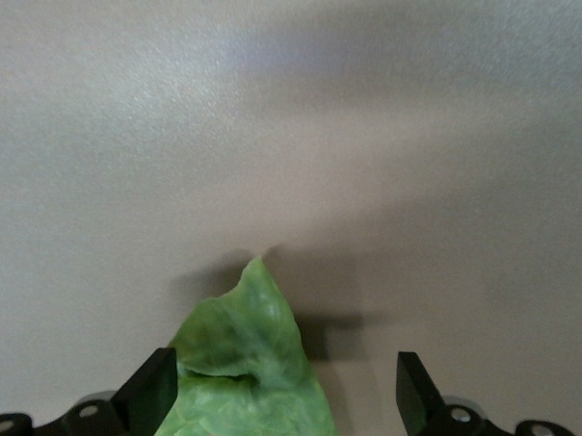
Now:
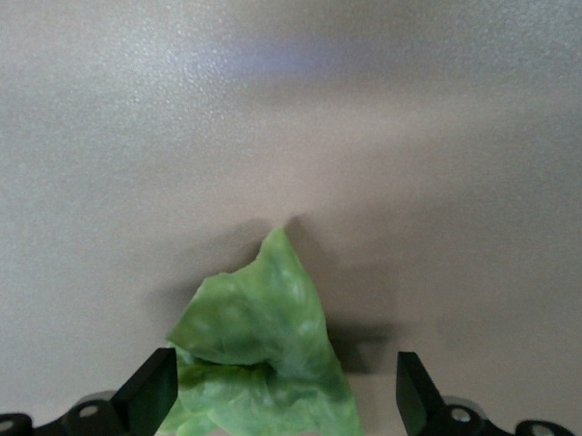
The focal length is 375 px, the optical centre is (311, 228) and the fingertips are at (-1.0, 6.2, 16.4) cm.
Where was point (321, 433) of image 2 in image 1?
out of view
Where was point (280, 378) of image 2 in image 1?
[262, 387]
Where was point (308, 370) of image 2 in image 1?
[285, 380]
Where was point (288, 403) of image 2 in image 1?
[270, 410]
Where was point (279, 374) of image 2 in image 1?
[261, 384]
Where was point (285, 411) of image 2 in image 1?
[268, 417]
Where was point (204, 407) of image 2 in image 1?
[197, 415]
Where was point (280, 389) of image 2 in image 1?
[263, 397]
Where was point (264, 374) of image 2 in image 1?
[248, 384]
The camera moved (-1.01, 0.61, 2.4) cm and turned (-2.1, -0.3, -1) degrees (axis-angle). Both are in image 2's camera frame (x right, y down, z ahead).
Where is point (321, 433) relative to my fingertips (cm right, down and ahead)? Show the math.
Same point in image 1: out of view, so can't triangulate
Depth by eye ≈ 16.6 cm
Right of the camera = (x - centre x) · depth / focal length = (321 - 311) · 16.6 / 375 = 0.4 cm
Down from the camera = (y - centre y) · depth / focal length = (433 - 228) · 16.6 / 375 = 9.1 cm
From the fingertips = (right, down, depth) - fingertips = (0.4, 9.1, 16.6) - (-1.0, 6.2, 16.4) = (1.4, 2.9, 0.2) cm
Would closing now pinch that exact spot? no
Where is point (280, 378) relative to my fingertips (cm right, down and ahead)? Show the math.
Same point in image 1: (262, 387)
Lens distortion: small
Corrected for the turn = (262, 387) rotated by (2.1, 0.3, 1) degrees = (262, 370)
Shift in x = 262 - 280 = -18 px
Pixels from centre = 262 - 311 = -49 px
Depth = (focal length · move right - pixels from centre · move ahead) / shift = (375 · (-1.01) - (-49) · 2.4) / (-18) = (-378.75 - (-117.6)) / (-18) = -261.15 / (-18) = 14.5 cm
Right of the camera = (x - centre x) · depth / focal length = (280 - 311) · 14.5 / 375 = -1.2 cm
Down from the camera = (y - centre y) · depth / focal length = (378 - 228) · 14.5 / 375 = 5.8 cm
From the fingertips = (right, down, depth) - fingertips = (-1.2, 5.8, 14.5) - (-1.0, 6.2, 16.4) = (-0.2, -0.4, -1.9) cm
Would closing now pinch that exact spot? yes
